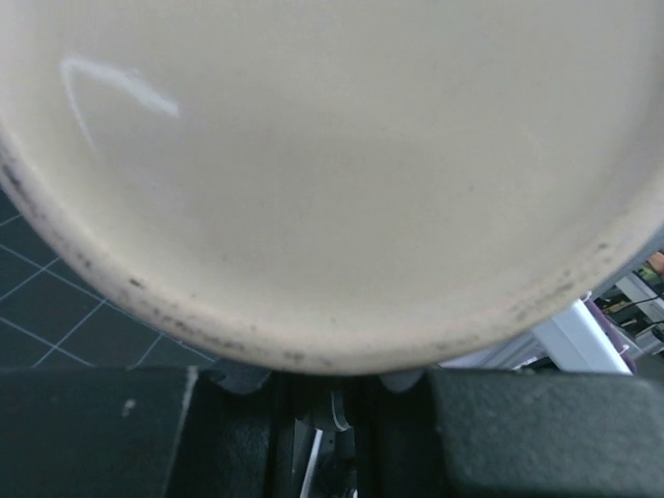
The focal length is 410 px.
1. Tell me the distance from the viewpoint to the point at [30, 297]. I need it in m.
0.61
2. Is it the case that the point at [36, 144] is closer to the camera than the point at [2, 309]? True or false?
true
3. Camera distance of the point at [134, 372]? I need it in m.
0.04
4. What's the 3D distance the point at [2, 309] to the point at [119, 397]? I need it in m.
0.72
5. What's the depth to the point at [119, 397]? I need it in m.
0.03
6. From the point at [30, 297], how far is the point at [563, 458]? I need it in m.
0.76
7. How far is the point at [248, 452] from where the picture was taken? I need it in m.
0.04
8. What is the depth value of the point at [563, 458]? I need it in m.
0.03
